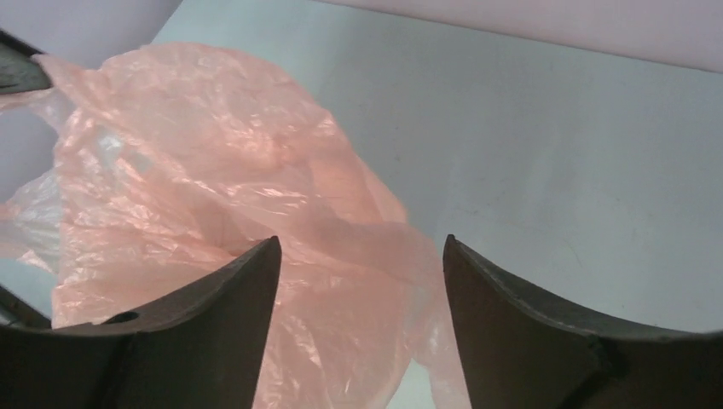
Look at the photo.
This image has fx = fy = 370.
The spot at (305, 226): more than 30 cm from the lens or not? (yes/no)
No

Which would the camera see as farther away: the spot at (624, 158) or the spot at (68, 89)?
The spot at (624, 158)

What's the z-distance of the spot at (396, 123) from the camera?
57.1 cm

